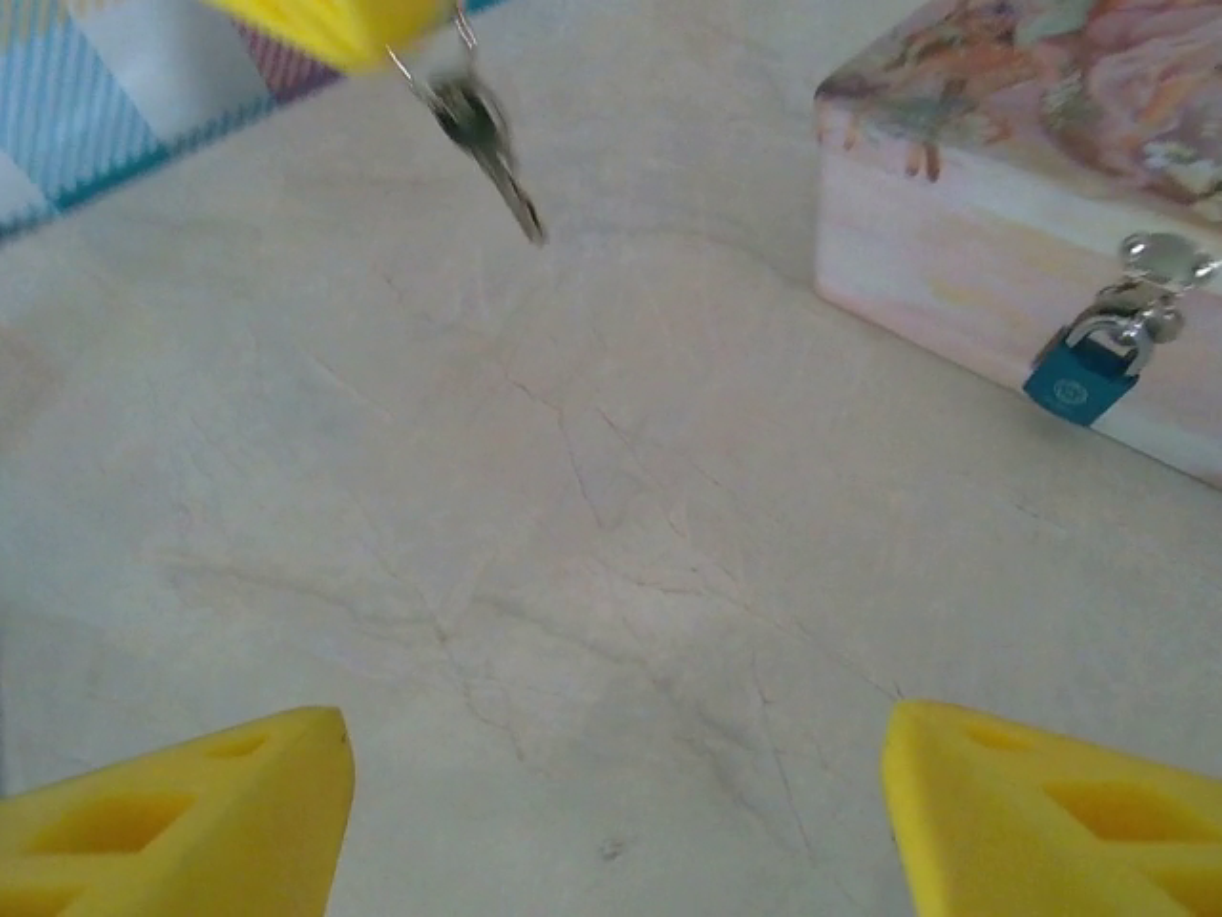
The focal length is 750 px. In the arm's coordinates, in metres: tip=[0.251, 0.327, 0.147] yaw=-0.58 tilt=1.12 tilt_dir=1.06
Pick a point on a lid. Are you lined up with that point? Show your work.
Lid: pixel (1066, 90)
Spot straight below the gripper: (689, 900)
Offset right in the image ≈ 0.139 m
Offset up in the image ≈ 0.205 m
Image right, in the arm's axes = (cos(yaw), sin(yaw)) = (cos(-0.58), sin(-0.58)) = (0.836, -0.548)
Image up, in the arm's axes = (-sin(yaw), cos(yaw)) = (0.548, 0.836)
Move = offset right × image right + offset up × image up = 0.139 × (0.836, -0.548) + 0.205 × (0.548, 0.836) = (0.229, 0.095) m
New position = tip + move = (0.251, 0.327) + (0.229, 0.095) = (0.480, 0.422) m
Length of the move = √(0.229² + 0.095²) = 0.248 m
Lined up (within 0.02 m)? 0.248 ≥ 0.02, so no
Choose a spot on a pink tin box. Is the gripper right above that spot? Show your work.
Pink tin box: pixel (1020, 163)
Spot straight below the gripper: (689, 900)
Offset right in the image ≈ 0.115 m
Offset up in the image ≈ 0.172 m
Image right, in the arm's axes = (cos(yaw), sin(yaw)) = (cos(-0.58), sin(-0.58)) = (0.836, -0.548)
Image up, in the arm's axes = (-sin(yaw), cos(yaw)) = (0.548, 0.836)
Move = offset right × image right + offset up × image up = 0.115 × (0.836, -0.548) + 0.172 × (0.548, 0.836) = (0.190, 0.081) m
New position = tip + move = (0.251, 0.327) + (0.190, 0.081) = (0.441, 0.408) m
Length of the move = √(0.190² + 0.081²) = 0.207 m
Lined up (within 0.02 m)? 0.207 ≥ 0.02, so no
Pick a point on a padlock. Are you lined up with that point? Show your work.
Padlock: pixel (1079, 377)
Spot straight below the gripper: (689, 900)
Offset right in the image ≈ 0.134 m
Offset up in the image ≈ 0.133 m
Image right, in the arm's axes = (cos(yaw), sin(yaw)) = (cos(-0.58), sin(-0.58)) = (0.836, -0.548)
Image up, in the arm's axes = (-sin(yaw), cos(yaw)) = (0.548, 0.836)
Move = offset right × image right + offset up × image up = 0.134 × (0.836, -0.548) + 0.133 × (0.548, 0.836) = (0.185, 0.038) m
New position = tip + move = (0.251, 0.327) + (0.185, 0.038) = (0.436, 0.365) m
Length of the move = √(0.185² + 0.038²) = 0.189 m
Lined up (within 0.02 m)? 0.189 ≥ 0.02, so no
